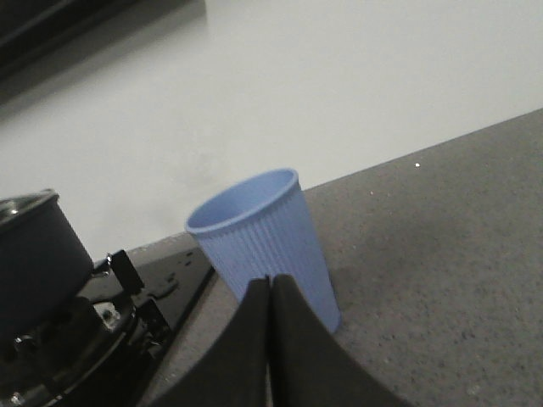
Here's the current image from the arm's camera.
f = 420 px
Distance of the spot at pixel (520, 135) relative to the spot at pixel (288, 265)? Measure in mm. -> About 356mm
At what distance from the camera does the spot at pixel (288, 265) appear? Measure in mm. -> About 253mm
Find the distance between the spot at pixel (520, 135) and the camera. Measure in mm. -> About 464mm
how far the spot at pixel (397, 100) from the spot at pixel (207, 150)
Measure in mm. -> About 265mm
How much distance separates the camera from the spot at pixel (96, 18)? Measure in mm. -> About 508mm
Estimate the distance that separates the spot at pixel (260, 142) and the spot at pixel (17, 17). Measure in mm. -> About 342mm
